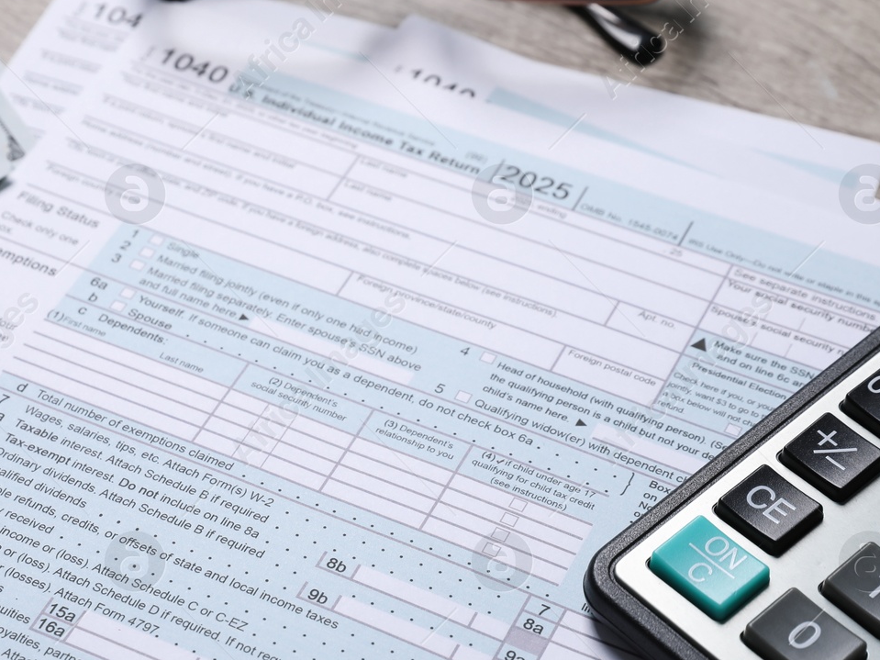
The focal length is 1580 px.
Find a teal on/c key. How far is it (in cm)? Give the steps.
Position in the image: (708, 569)
Opposite edges: (661, 544), (757, 594)
Size in pixels = sqrt((757 - 661)**2 + (594 - 544)**2) = 108 px
Actual size ~ 2.1 cm
Distance = focal length * actual size / size in pixels = 1580 * 2.1 / 108 = 30.7 cm
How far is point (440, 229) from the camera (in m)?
0.374
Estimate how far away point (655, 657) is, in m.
0.309
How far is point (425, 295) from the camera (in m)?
0.364
